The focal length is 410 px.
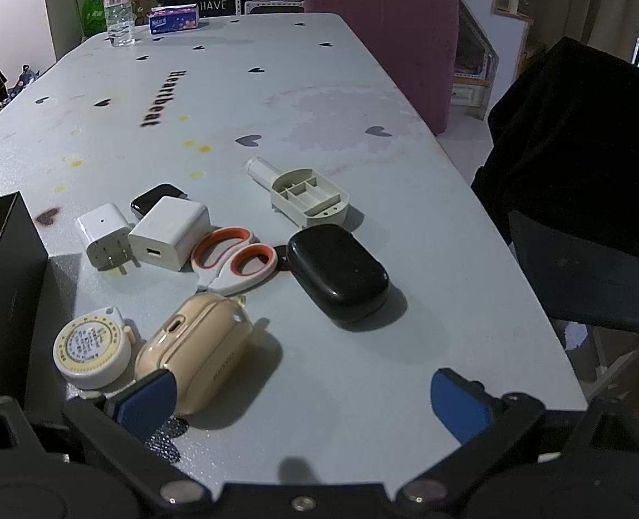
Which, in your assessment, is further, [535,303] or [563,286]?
[563,286]

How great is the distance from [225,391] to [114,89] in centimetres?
57.1

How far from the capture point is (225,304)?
0.226 m

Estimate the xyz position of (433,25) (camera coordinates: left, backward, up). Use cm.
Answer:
(-53.2, -164.8, 107.7)

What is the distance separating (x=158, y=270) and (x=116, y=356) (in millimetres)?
89

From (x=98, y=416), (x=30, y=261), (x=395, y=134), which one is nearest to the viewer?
(x=98, y=416)

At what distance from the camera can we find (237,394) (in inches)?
9.00

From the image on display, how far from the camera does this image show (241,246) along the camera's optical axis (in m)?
0.307

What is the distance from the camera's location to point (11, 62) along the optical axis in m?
1.631

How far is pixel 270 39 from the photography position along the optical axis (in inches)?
30.65

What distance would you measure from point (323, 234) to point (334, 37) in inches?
27.05

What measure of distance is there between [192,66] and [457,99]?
1911 mm

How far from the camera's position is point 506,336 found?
0.267 metres

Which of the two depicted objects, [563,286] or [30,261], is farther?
[563,286]

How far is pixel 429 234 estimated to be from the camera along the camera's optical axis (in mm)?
341

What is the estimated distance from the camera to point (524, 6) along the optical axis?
1782 mm

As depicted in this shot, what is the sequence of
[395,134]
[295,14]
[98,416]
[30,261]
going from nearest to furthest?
[98,416] → [30,261] → [395,134] → [295,14]

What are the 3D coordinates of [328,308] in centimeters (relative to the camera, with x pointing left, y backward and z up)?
(-0.6, -25.7, -3.0)

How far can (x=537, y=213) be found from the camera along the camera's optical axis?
0.892 meters

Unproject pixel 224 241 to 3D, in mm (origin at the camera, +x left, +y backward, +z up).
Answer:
(75, -322, 14)

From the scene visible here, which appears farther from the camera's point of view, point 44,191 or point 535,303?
point 44,191

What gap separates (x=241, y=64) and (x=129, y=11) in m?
0.398

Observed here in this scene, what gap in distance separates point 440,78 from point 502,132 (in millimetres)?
1083
